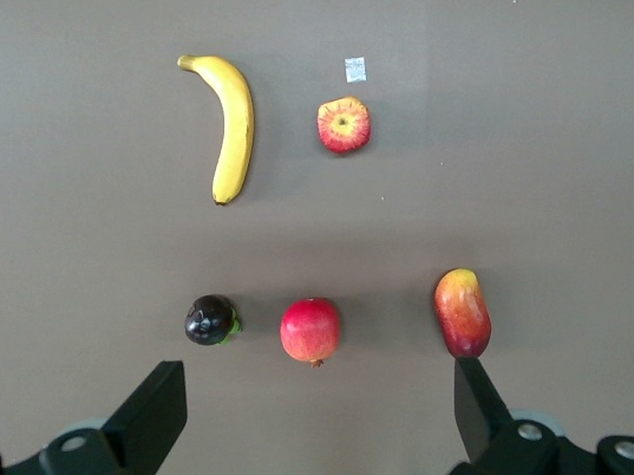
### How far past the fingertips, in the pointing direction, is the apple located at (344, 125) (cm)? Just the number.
39

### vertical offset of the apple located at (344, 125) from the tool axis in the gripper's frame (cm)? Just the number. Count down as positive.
-11

